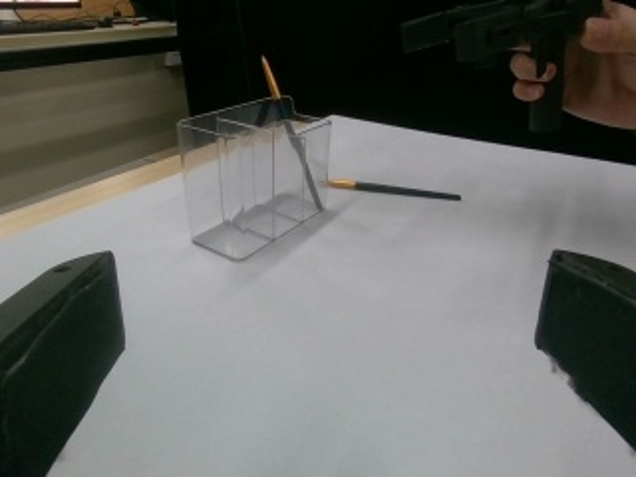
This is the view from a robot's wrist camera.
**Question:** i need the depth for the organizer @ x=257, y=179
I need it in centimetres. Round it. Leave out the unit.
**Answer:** 31

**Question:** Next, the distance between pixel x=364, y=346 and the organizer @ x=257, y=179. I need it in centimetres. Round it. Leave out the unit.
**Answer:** 14

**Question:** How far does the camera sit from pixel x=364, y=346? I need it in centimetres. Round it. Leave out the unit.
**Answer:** 26

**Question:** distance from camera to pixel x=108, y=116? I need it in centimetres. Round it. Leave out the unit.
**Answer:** 157

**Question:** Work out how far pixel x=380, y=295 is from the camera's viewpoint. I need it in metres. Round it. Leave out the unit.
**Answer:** 0.30

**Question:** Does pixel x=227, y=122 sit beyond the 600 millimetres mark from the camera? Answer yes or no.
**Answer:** no

